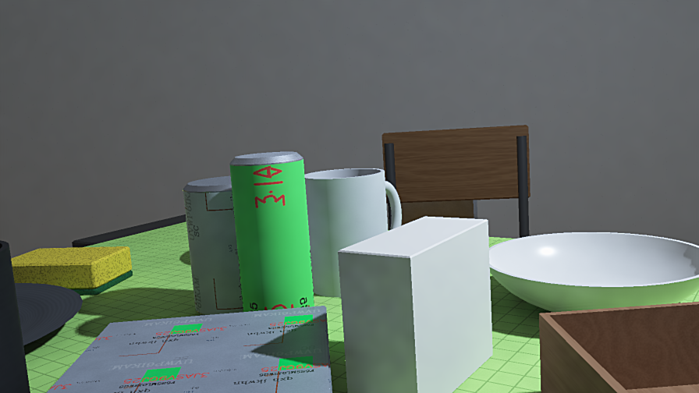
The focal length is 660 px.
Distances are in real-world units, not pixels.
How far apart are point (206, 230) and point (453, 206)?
7.021 feet

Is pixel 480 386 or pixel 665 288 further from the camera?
pixel 665 288

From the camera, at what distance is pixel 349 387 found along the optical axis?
36.8cm

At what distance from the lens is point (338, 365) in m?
0.430

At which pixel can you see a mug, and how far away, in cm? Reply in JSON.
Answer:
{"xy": [345, 217], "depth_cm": 56.5}

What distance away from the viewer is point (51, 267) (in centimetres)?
64.0

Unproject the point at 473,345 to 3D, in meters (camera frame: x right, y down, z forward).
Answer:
(0.075, 0.090, 0.402)

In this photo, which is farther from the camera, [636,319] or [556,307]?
[556,307]

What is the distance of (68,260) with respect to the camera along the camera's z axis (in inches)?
25.58

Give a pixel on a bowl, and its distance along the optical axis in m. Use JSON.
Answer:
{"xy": [596, 269], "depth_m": 0.571}

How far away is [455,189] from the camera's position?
194.5cm

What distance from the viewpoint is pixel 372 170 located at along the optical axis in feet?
2.024

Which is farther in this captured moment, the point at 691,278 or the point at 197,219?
the point at 197,219

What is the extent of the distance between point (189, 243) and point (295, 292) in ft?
0.387

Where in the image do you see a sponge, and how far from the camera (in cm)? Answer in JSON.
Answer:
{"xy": [75, 267], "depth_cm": 63.5}

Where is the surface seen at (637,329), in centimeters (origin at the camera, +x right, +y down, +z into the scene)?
(15.6, 7.2, 35.8)

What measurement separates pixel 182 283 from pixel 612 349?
1.409 ft

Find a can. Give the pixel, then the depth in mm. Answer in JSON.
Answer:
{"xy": [271, 231], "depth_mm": 462}

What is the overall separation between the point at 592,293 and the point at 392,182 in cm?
152.4

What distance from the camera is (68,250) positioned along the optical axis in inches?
27.38

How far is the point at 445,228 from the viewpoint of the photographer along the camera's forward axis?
0.395 m
